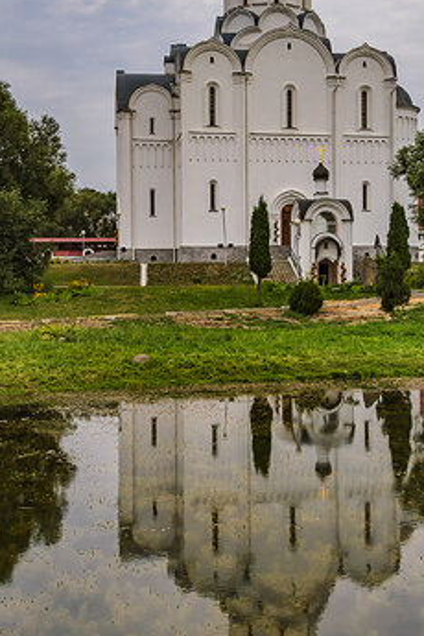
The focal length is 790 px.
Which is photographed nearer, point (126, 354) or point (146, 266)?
point (126, 354)

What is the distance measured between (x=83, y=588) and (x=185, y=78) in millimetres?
34304

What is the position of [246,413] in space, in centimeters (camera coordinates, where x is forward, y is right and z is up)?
(1089, 47, -129)

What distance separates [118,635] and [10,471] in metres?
3.64

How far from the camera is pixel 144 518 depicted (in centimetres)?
689

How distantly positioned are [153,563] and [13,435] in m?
4.23

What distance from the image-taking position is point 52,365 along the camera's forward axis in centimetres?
1384

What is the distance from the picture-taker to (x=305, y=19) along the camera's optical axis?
3968 cm

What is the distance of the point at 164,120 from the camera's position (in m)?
39.5

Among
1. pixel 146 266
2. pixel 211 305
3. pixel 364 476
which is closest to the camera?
pixel 364 476

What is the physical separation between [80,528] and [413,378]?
797 centimetres

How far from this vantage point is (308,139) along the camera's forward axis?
126 ft

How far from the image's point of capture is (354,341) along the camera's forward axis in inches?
660

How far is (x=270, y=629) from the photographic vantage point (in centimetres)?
486

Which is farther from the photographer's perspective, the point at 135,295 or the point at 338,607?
the point at 135,295

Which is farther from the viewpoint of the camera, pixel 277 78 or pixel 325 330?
pixel 277 78

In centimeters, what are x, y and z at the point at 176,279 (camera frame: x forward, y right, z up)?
(3348, -147, 165)

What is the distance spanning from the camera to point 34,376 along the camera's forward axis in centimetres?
1300

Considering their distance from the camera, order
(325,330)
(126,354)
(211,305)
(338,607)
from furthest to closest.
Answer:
1. (211,305)
2. (325,330)
3. (126,354)
4. (338,607)

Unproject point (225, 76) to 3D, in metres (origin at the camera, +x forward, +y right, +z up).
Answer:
(37.78, 0.67, 11.63)

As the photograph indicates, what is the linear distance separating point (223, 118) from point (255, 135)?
66.9 inches

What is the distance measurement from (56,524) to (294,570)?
2.15 meters

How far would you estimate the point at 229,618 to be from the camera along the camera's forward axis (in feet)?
16.4
